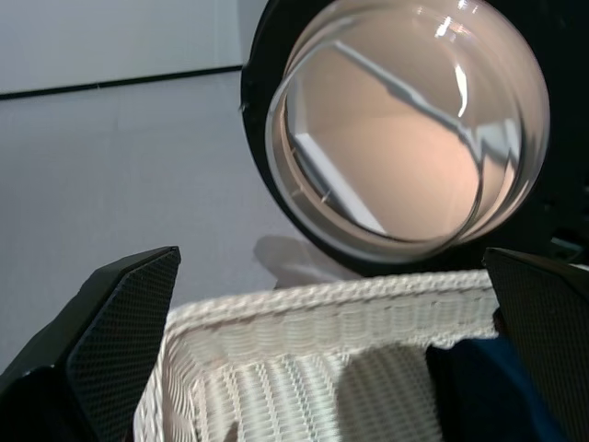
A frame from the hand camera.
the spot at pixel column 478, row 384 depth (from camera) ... 11 in
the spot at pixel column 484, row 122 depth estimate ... 12 in
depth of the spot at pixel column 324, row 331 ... 12 in
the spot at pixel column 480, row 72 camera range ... 12 in
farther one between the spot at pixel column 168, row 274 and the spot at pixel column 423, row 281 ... the spot at pixel column 423, row 281
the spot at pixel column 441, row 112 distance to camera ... 13 in
